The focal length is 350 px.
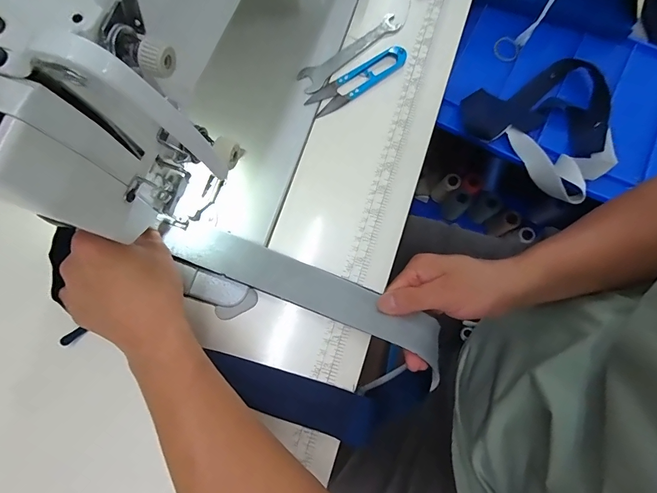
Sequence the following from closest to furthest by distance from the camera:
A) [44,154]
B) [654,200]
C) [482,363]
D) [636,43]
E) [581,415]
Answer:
[44,154] < [581,415] < [654,200] < [482,363] < [636,43]

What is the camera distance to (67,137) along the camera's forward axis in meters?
0.152

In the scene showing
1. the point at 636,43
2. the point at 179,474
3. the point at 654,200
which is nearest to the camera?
the point at 179,474

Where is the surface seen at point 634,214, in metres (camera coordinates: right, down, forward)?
(0.283, -0.030, 0.329)

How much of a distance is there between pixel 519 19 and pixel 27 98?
0.862m

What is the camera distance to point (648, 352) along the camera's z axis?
0.785 ft

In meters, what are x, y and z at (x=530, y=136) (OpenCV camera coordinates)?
(0.368, -0.201, 0.648)

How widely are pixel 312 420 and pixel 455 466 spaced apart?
0.237 m

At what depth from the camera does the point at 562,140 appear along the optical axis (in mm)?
683

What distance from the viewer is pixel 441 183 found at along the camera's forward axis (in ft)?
3.444

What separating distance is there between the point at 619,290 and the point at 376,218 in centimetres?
24.5

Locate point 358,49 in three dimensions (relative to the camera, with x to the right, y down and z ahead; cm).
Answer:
(3.3, -21.5, 38.8)

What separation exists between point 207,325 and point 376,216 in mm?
191

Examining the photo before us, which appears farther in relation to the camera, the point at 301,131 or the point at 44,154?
the point at 301,131

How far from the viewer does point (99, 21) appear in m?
0.143

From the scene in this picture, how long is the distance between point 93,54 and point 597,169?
76.4 centimetres

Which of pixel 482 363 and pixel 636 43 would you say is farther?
pixel 636 43

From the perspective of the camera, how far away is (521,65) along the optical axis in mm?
776

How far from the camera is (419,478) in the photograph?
0.455 meters

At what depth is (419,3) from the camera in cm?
40.1

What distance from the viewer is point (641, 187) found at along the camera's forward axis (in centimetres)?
33.9

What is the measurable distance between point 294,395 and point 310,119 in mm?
269

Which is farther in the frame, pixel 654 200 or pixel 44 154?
pixel 654 200
